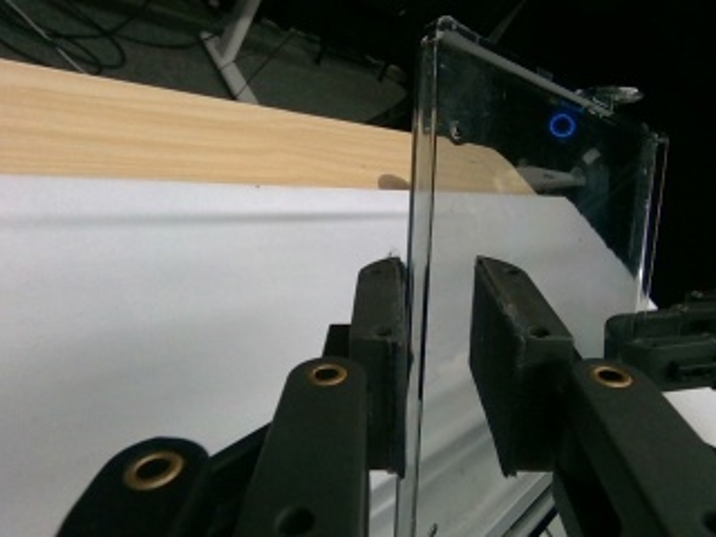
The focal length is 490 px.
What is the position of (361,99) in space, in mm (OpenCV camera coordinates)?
(19, -719, 2070)

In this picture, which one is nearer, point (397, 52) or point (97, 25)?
point (97, 25)

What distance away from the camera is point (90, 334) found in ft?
0.519

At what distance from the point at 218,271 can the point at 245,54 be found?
1.752 meters

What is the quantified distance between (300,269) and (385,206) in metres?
0.096

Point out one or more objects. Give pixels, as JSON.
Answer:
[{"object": "clear upright lid", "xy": [531, 202]}]

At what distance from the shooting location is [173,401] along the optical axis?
15.8 centimetres

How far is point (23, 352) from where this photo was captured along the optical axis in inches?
5.70

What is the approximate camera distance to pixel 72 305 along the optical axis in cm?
16.1

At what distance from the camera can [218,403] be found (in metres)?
0.165

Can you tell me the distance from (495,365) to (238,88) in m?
1.613

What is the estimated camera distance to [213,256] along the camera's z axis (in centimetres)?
20.5

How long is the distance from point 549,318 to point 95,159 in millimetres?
223

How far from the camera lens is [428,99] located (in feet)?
0.377

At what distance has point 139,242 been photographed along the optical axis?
0.189 metres

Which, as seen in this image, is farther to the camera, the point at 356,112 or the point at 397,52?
the point at 397,52

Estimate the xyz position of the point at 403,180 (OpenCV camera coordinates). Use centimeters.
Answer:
(3.8, -7.1, 38.9)

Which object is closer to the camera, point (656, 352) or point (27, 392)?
point (27, 392)
